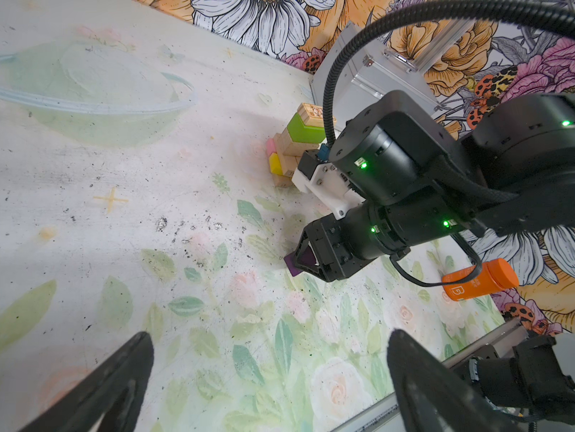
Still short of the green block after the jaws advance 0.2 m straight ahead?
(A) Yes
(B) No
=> A
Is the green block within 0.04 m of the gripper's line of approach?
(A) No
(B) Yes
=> A
